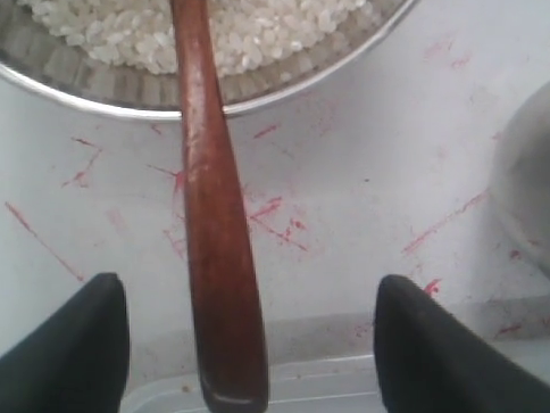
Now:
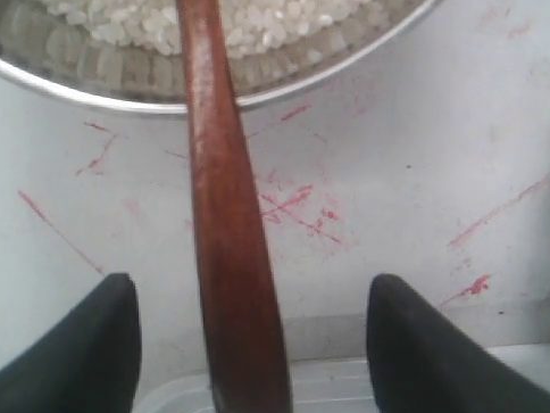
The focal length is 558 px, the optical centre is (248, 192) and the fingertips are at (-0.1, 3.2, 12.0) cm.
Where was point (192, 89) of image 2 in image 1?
[186, 97]
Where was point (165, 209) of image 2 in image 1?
[145, 220]
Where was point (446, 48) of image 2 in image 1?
[397, 76]
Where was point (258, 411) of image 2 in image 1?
[238, 386]
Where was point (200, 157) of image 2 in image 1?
[193, 155]
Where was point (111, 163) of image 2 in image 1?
[96, 176]
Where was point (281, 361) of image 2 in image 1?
[260, 342]
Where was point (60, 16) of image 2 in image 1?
[61, 37]
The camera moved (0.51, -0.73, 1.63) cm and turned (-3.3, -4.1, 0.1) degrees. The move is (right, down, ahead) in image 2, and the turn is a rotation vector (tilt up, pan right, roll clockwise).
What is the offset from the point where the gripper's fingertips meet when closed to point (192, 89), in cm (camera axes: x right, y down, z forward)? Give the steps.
Match in image 1: (186, 97)
Lens distortion: small
With the camera's turn undone = (186, 97) rotated by (3.3, 4.1, -0.1) degrees = (226, 64)
Disparity in x = 226 − 192 = 34 px
Pixels from centre = 226 − 248 = -22 px
Depth = (focal length × move right − pixels from centre × move ahead) / disparity = (558 × 0.51 − (-22) × 1.63) / 34 = (284.58 − (-35.86)) / 34 = 320.44 / 34 = 9.4 cm
Right of the camera = (x − centre x) × depth / focal length = (192 − 248) × 9.4 / 558 = -0.9 cm
Down from the camera = (y − centre y) × depth / focal length = (89 − 192) × 9.4 / 558 = -1.7 cm
Offset = (right, down, depth) − fingertips = (-0.9, -1.7, 9.4) − (-0.1, 3.2, 12.0) = (-0.8, -4.9, -2.6) cm
Would the fingertips close on that exact spot? no
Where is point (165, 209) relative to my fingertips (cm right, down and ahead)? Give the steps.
Match in image 1: (145, 220)
Lens distortion: small
With the camera's turn undone = (145, 220) rotated by (3.3, 4.1, -0.1) degrees = (186, 188)
Disparity in x = 186 − 165 = 21 px
Pixels from centre = 186 − 248 = -62 px
Depth = (focal length × move right − pixels from centre × move ahead) / disparity = (558 × 0.51 − (-62) × 1.63) / 21 = (284.58 − (-101.06)) / 21 = 385.64 / 21 = 18.4 cm
Right of the camera = (x − centre x) × depth / focal length = (165 − 248) × 18.4 / 558 = -2.7 cm
Down from the camera = (y − centre y) × depth / focal length = (209 − 192) × 18.4 / 558 = 0.6 cm
Offset = (right, down, depth) − fingertips = (-2.7, 0.6, 18.4) − (-0.1, 3.2, 12.0) = (-2.6, -2.6, 6.4) cm
Would the fingertips close on that exact spot? no
